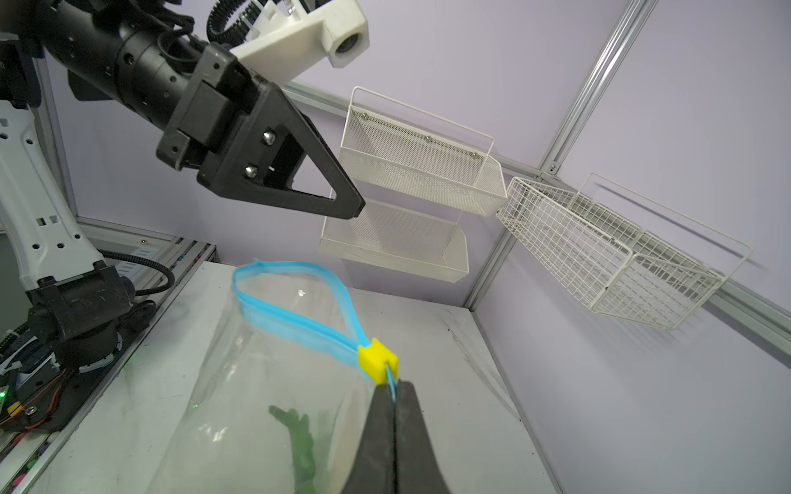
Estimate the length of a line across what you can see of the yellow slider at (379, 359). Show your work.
Actual span ~ 1.2 cm
Endpoints: (366, 374), (389, 350)
Span in pixels = sqrt((389 - 366)**2 + (374 - 350)**2) = 33 px
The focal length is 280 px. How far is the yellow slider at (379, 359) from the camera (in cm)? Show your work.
Distance from the camera = focal length * actual span / span in pixels = 280 * 1.2 / 33 = 10.2 cm
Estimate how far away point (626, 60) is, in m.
0.555
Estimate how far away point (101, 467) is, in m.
0.324
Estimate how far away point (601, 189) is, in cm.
54.2
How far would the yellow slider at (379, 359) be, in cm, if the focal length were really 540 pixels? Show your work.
Distance from the camera = focal length * actual span / span in pixels = 540 * 1.2 / 33 = 19.6 cm
